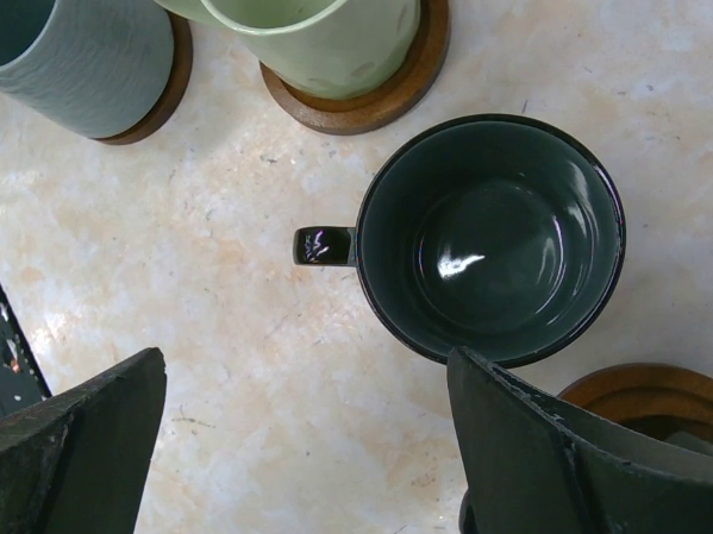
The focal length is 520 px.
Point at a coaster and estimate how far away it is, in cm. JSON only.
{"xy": [677, 399], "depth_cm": 23.1}
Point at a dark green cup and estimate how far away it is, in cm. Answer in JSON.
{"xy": [491, 238], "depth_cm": 25.5}
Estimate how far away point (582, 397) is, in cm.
24.7
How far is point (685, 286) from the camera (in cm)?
24.0
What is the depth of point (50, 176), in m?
0.370
